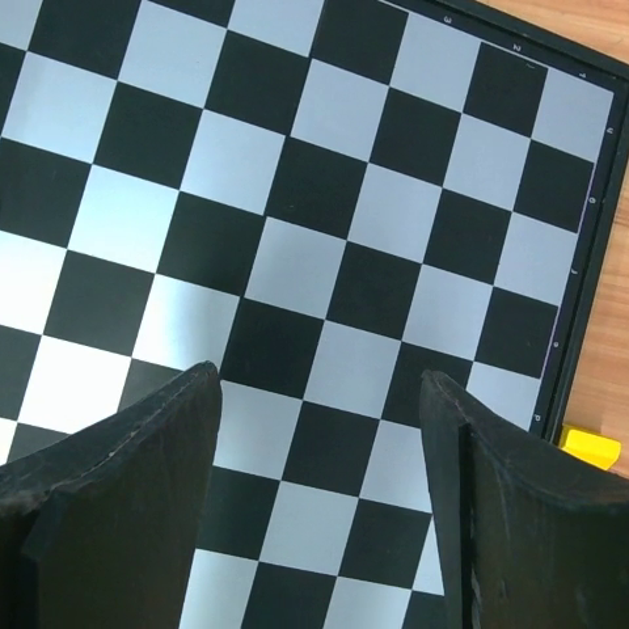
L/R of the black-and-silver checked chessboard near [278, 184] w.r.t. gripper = left
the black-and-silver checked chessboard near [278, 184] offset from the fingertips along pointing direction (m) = 0.11
